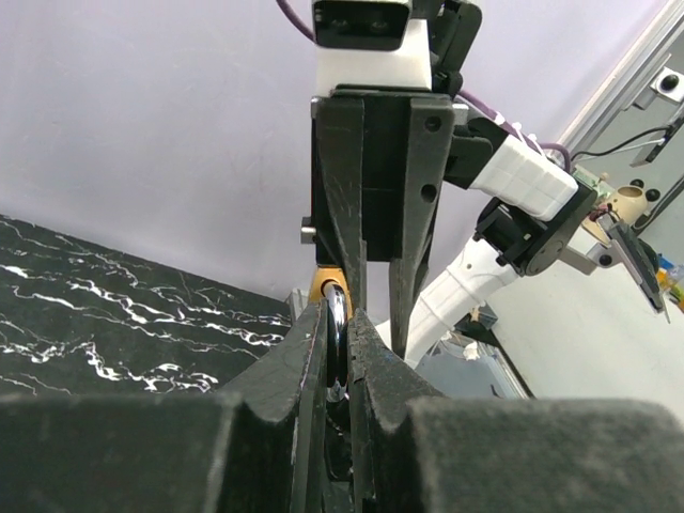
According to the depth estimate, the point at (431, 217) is 22.7 cm from the camera.
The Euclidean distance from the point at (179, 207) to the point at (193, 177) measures 5.7 cm.
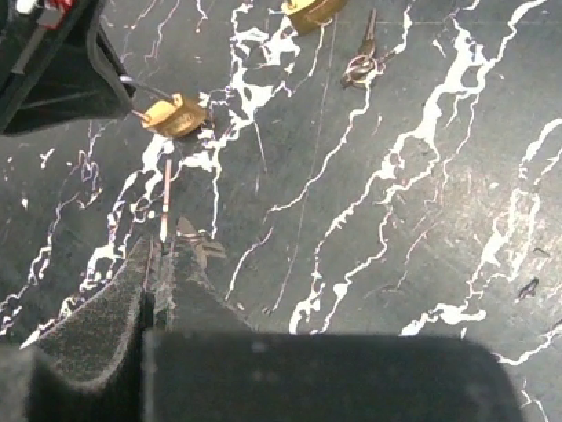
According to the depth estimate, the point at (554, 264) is 31.1 cm from the camera.
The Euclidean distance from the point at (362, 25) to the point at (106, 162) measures 17.9 cm.
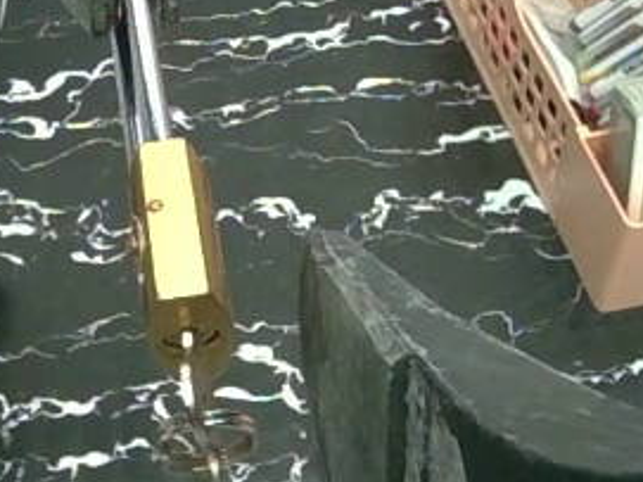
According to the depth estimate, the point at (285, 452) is 58.7 cm from the camera.
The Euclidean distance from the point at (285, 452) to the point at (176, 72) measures 30.2 cm.
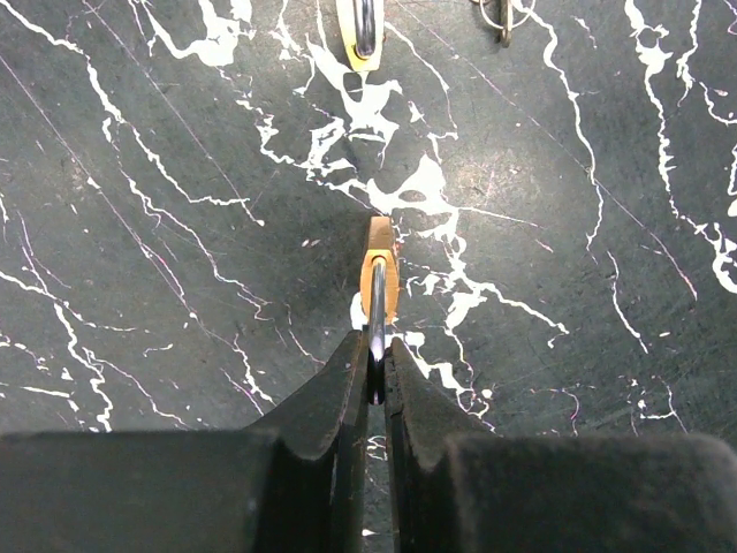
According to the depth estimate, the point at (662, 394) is 22.0 cm from the camera.
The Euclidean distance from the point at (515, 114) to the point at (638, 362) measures 12.2 cm.
